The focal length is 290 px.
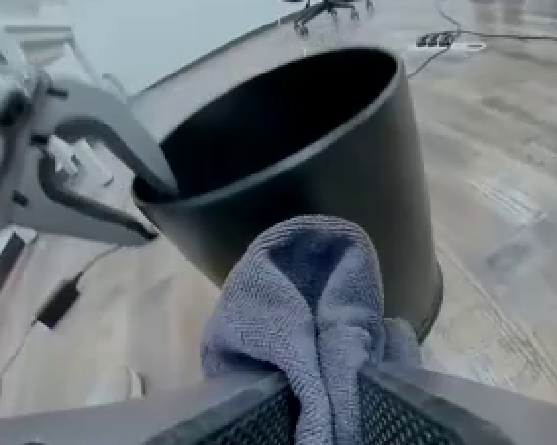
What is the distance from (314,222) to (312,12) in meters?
2.481

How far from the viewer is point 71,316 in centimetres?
64.4

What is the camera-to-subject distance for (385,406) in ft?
0.256

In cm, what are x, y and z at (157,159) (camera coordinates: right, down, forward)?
(-8.6, -4.4, 20.7)

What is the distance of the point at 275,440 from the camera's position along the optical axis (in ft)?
0.276

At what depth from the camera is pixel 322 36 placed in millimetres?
1682

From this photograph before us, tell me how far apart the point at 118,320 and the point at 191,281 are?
0.179 m

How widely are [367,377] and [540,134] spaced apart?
1.807 feet

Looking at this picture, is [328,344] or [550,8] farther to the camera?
[550,8]

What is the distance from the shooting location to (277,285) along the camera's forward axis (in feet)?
0.349

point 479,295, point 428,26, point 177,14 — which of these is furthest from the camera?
point 177,14

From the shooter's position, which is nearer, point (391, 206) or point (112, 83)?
point (391, 206)

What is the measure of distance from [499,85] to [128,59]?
3685 mm

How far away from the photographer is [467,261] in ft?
1.021

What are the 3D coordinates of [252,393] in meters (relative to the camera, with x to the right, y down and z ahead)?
(-0.009, 0.051, 0.083)

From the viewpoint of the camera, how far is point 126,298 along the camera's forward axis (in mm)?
584

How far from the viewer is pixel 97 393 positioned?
37.9 centimetres

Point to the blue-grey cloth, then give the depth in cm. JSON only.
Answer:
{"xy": [297, 310], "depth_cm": 10.3}
